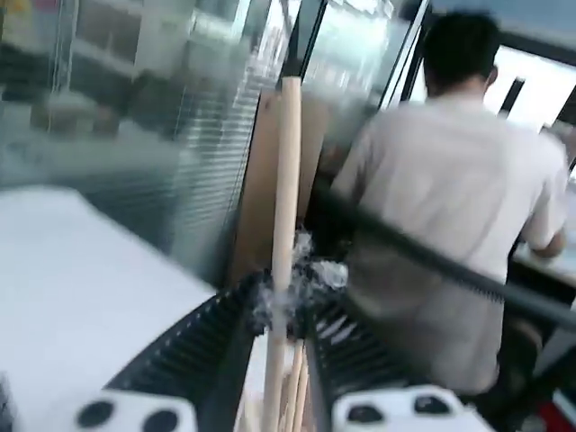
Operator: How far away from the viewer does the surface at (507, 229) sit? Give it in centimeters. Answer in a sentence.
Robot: The distance from the camera to the surface at (507, 229) is 78.2cm.
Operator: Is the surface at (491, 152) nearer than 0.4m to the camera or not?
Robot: No
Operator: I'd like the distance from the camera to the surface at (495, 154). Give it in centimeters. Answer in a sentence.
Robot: Looking through the camera, the surface at (495, 154) is about 76.9cm away.
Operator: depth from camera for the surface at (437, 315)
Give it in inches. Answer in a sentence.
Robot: The surface at (437, 315) has a depth from the camera of 31.7in.
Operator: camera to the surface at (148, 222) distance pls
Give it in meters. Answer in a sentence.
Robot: The range from the camera to the surface at (148, 222) is 1.083m.
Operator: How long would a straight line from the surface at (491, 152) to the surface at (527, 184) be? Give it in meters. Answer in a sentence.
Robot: The distance separating the surface at (491, 152) and the surface at (527, 184) is roughly 0.089m.
